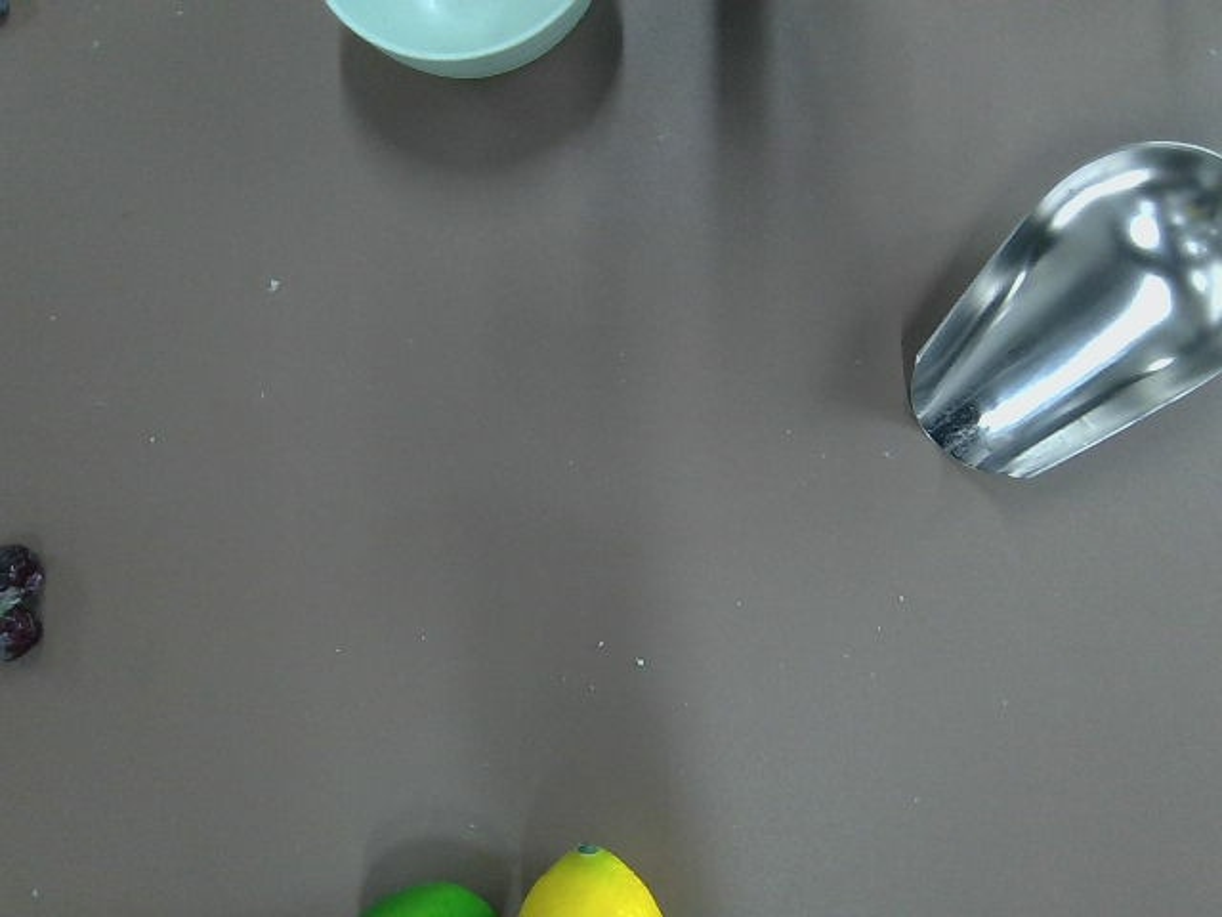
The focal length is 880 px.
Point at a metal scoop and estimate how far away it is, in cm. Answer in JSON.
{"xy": [1089, 325], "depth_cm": 36.4}
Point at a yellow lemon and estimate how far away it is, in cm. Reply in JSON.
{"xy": [592, 883], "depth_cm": 36.0}
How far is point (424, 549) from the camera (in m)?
0.413
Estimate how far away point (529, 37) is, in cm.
36.5
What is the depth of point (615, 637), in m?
0.402
